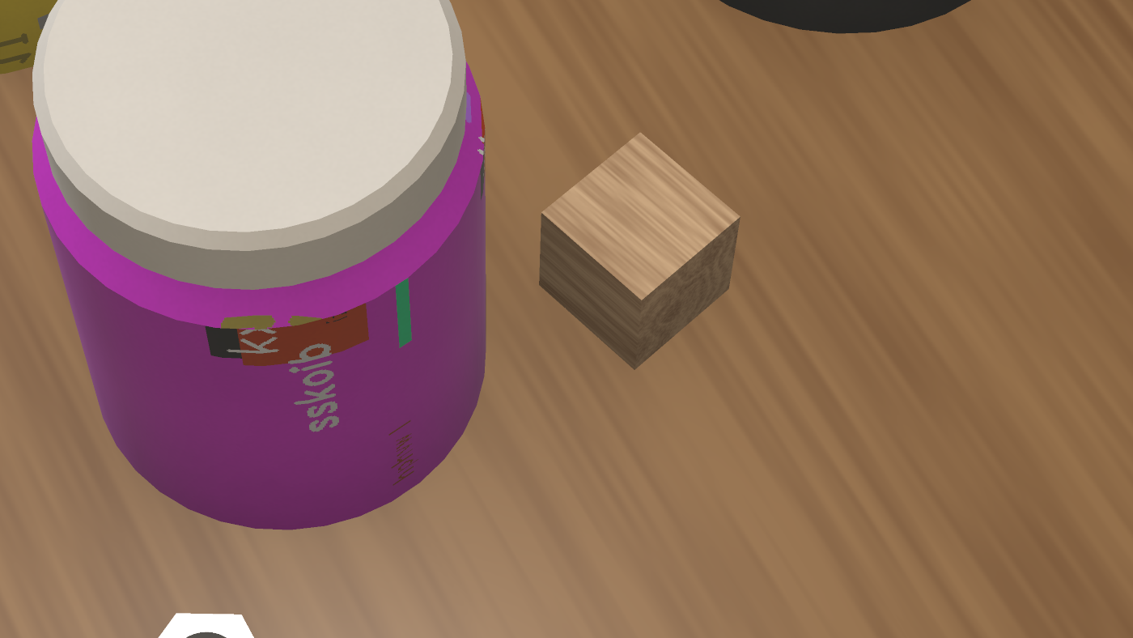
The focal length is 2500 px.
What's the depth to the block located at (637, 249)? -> 0.448 m
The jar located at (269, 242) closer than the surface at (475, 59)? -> Yep
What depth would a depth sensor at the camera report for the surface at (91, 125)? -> 0.373 m
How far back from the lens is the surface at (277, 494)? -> 0.428 m
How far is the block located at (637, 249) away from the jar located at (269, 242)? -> 0.100 m
